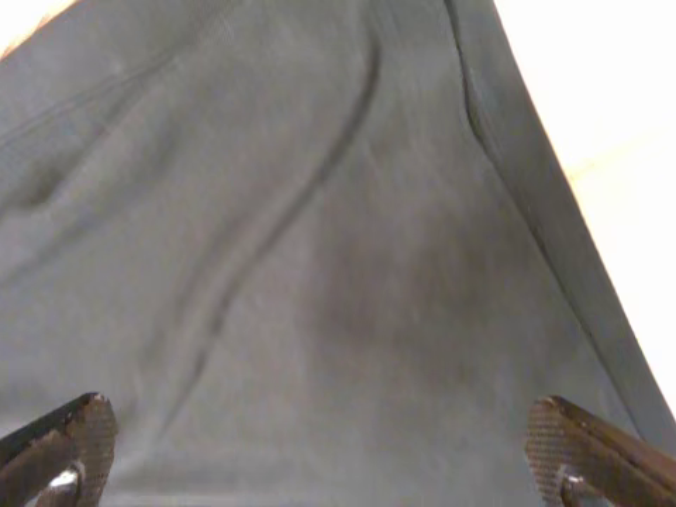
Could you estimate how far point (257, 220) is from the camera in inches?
7.65

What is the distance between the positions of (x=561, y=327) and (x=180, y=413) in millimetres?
191

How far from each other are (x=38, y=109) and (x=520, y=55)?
207 millimetres

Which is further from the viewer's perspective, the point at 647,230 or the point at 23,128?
the point at 23,128

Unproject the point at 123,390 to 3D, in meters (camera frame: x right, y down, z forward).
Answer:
(-0.120, 0.076, 0.249)

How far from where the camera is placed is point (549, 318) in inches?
6.91

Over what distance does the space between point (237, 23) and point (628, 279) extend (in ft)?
0.560

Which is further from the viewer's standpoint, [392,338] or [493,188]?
[392,338]

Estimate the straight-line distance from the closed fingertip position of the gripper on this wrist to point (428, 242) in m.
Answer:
0.100

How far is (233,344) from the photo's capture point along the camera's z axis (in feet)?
0.717

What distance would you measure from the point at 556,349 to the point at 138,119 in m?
0.196

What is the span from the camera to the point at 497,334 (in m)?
0.183

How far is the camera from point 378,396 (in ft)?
0.676

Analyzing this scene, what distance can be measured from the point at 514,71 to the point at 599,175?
4.5 centimetres

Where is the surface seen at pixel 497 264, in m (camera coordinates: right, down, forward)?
(0.060, 0.004, 0.174)

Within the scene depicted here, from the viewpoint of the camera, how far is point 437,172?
16.9cm

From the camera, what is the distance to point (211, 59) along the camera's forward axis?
178 millimetres

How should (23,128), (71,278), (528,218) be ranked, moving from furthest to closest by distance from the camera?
(71,278), (23,128), (528,218)

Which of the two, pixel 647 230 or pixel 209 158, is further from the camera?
pixel 209 158

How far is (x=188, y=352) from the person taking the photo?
0.746 ft

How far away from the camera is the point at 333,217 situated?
18.5 cm

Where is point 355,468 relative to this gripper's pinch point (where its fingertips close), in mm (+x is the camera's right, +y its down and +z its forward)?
(12, 70, 128)

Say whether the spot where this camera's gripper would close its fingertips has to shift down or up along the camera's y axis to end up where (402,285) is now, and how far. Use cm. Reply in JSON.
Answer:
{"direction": "up", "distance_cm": 2.2}

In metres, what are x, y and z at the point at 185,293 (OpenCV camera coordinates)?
(-0.073, 0.019, 0.216)

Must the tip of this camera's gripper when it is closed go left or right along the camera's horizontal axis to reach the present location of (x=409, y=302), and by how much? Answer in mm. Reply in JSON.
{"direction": "right", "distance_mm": 33}

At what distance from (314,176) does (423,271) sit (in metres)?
0.057

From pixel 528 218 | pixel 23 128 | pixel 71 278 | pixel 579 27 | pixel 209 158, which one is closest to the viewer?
pixel 579 27
